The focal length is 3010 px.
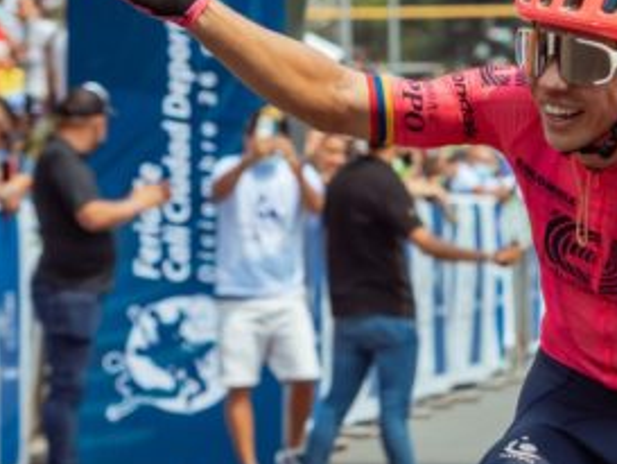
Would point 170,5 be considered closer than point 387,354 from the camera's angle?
Yes

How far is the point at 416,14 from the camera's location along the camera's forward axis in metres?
79.8

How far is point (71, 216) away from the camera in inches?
603

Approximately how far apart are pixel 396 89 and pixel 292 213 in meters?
10.0

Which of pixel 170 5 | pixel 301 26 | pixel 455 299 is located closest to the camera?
pixel 170 5

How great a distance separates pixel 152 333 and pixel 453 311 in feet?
21.9

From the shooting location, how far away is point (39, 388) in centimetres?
1758

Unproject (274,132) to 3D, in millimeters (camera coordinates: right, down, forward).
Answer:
(-209, -614, 18570)

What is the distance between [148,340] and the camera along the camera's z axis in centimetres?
1697

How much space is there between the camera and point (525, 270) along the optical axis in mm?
26991

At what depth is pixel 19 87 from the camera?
24227 mm

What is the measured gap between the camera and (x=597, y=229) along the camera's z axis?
607 cm

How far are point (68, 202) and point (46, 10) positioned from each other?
15295 mm

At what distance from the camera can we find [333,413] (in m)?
14.8

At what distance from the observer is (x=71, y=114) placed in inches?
606

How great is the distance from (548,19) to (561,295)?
0.77 m

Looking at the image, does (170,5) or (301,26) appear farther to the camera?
(301,26)

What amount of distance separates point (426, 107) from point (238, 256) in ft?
33.0

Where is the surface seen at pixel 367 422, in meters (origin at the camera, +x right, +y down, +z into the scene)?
(0.41, 1.33, 21.11)

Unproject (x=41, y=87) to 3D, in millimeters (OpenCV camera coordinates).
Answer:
(-2263, -1229, 25647)

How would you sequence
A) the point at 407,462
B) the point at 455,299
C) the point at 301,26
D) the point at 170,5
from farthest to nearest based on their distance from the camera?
the point at 455,299 > the point at 301,26 > the point at 407,462 > the point at 170,5

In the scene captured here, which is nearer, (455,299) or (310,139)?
(310,139)

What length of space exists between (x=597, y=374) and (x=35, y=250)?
11.0m
